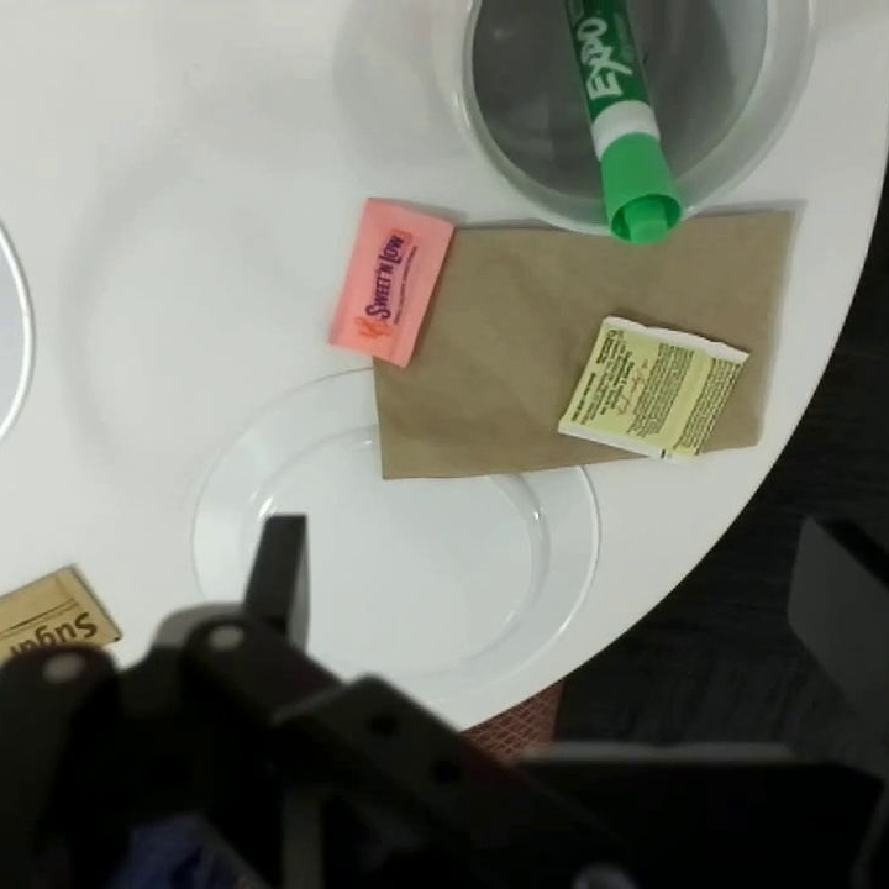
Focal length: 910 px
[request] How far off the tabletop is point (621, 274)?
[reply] ~0.0 cm
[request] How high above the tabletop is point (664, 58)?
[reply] ~3.1 cm
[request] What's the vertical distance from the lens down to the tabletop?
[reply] ~34.8 cm
